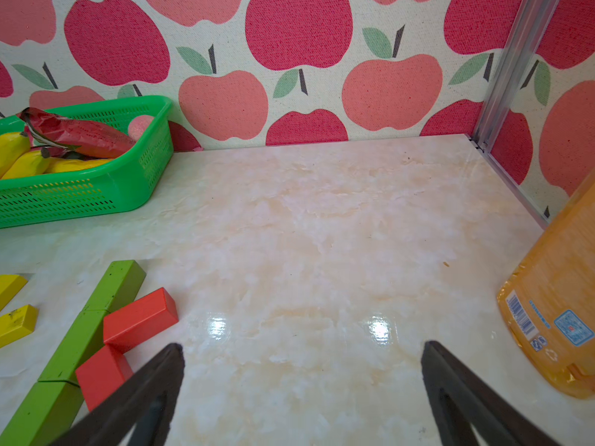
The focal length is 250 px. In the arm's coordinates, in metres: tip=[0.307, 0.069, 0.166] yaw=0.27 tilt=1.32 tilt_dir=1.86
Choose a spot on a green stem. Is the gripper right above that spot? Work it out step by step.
Green stem: pixel (84, 332)
Going straight down, the gripper lands at: (318, 445)
Error right in the image ~ -0.230 m
Error up in the image ~ 0.077 m
Image right, in the arm's axes = (cos(yaw), sin(yaw)) = (cos(0.27), sin(0.27)) = (0.964, 0.267)
Image up, in the arm's axes = (-sin(yaw), cos(yaw)) = (-0.267, 0.964)
Move = error right * image right + error up * image up = -0.230 * (0.964, 0.267) + 0.077 * (-0.267, 0.964) = (-0.242, 0.013) m
New position = tip + move = (0.307, 0.069) + (-0.242, 0.013) = (0.065, 0.082) m
Length of the move = sqrt((-0.242)**2 + 0.013**2) = 0.242 m
Lined up (within 0.02 m)? 0.242 >= 0.02, so no
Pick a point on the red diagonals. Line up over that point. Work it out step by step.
Red diagonals: pixel (140, 314)
Going straight down, the gripper lands at: (318, 445)
Error right in the image ~ -0.179 m
Error up in the image ~ 0.092 m
Image right, in the arm's axes = (cos(yaw), sin(yaw)) = (cos(0.27), sin(0.27)) = (0.964, 0.267)
Image up, in the arm's axes = (-sin(yaw), cos(yaw)) = (-0.267, 0.964)
Move = error right * image right + error up * image up = -0.179 * (0.964, 0.267) + 0.092 * (-0.267, 0.964) = (-0.197, 0.041) m
New position = tip + move = (0.307, 0.069) + (-0.197, 0.041) = (0.110, 0.110) m
Length of the move = sqrt((-0.197)**2 + 0.041**2) = 0.201 m
Already lined up (within 0.02 m)? 0.201 >= 0.02, so no
